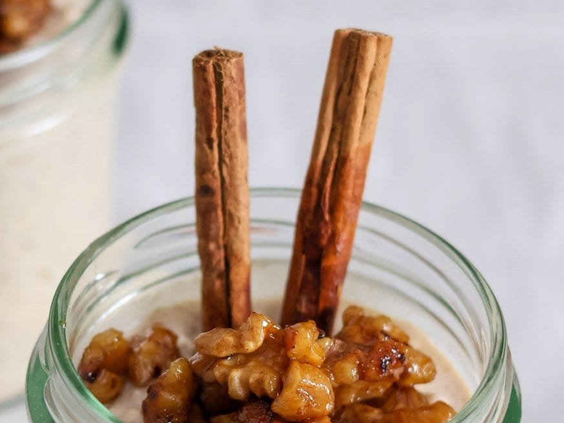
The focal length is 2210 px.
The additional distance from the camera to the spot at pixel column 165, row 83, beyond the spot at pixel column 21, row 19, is 12.5 cm.
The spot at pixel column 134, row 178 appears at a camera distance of 54.5 cm.
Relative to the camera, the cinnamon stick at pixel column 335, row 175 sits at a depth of 35.5 cm.
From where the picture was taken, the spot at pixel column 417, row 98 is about 56.5 cm away.
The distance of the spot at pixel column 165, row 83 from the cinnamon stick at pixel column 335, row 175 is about 22.6 cm.
